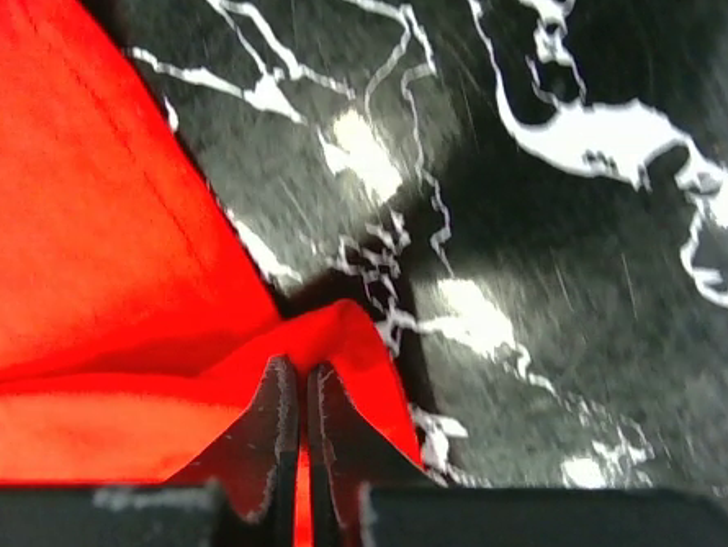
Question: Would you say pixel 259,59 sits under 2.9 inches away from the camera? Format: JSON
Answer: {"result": false}

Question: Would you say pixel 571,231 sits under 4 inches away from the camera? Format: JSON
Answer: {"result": false}

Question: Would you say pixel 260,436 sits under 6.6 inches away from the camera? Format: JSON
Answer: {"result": true}

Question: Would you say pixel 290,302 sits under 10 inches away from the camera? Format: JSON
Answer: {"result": true}

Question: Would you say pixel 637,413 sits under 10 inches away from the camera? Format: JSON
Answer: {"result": true}

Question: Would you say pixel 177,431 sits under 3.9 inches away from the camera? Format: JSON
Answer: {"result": false}

